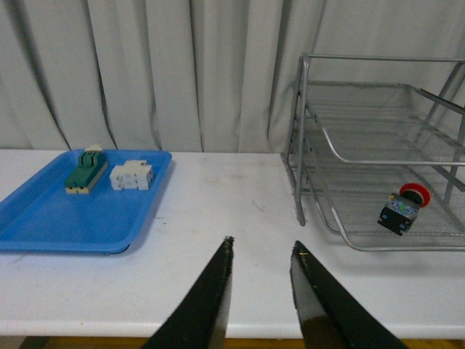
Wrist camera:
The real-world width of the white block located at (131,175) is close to 83 mm.
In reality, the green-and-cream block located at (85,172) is 56 mm wide.
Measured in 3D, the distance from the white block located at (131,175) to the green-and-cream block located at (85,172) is 101 mm.
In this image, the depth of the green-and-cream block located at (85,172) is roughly 594 mm.
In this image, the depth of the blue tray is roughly 550 mm.
